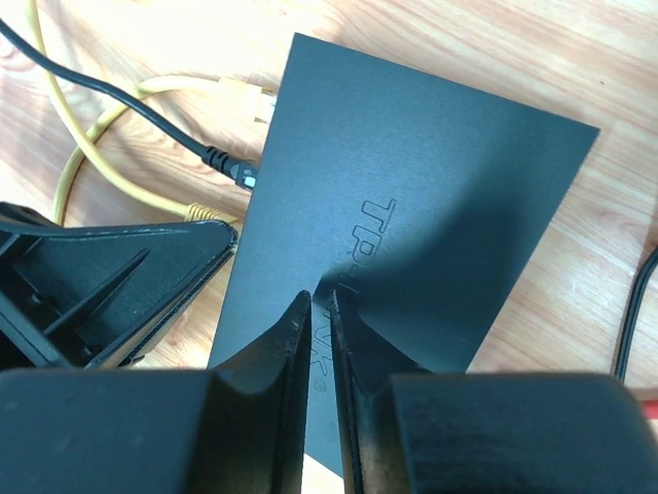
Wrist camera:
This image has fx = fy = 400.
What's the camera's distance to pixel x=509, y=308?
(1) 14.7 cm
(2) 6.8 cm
1
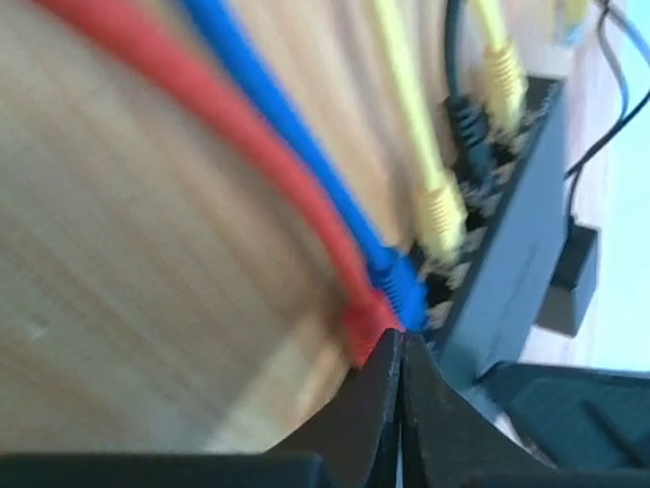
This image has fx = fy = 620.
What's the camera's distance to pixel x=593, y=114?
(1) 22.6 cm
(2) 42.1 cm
2
